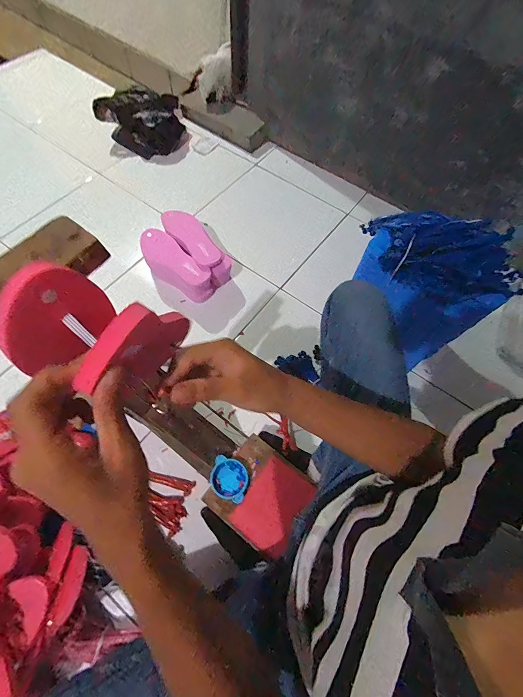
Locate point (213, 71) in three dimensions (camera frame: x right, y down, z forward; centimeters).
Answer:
(-16.2, -93.9, 108.4)

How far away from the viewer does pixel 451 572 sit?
7.54 inches

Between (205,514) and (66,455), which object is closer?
(66,455)

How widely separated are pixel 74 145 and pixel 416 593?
1538 millimetres

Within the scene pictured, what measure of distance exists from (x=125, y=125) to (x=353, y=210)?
2.758ft

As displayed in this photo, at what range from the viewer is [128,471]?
0.22 m

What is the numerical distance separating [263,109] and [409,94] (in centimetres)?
55.5

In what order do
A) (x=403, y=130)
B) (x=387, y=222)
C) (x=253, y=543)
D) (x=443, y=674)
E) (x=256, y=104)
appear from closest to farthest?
(x=443, y=674) → (x=253, y=543) → (x=387, y=222) → (x=403, y=130) → (x=256, y=104)

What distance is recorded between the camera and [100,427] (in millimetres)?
215

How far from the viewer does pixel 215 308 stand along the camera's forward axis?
0.91 meters

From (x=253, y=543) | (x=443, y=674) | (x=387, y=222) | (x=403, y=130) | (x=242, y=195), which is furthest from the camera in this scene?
(x=242, y=195)

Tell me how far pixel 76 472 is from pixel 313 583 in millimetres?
333

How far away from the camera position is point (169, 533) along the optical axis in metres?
0.66

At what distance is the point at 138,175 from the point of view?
121.0 centimetres

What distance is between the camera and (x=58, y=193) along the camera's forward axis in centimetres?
119.0

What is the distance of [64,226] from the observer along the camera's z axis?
288 mm

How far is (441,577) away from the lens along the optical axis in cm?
19.4

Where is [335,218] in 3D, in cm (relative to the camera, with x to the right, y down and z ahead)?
(26.3, -46.5, 114.2)

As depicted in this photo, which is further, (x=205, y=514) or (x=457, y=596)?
(x=205, y=514)

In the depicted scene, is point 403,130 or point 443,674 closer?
point 443,674

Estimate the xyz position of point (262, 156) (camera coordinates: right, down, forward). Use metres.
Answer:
(0.005, -0.685, 1.140)

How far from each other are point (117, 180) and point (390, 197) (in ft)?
3.25

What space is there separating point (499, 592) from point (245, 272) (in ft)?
2.80
